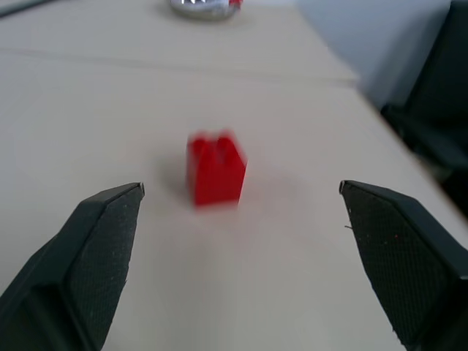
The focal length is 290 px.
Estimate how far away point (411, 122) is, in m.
0.756
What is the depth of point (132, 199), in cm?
9.5
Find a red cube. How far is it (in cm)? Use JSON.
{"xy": [216, 164], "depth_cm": 16.9}
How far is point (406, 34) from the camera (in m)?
0.828
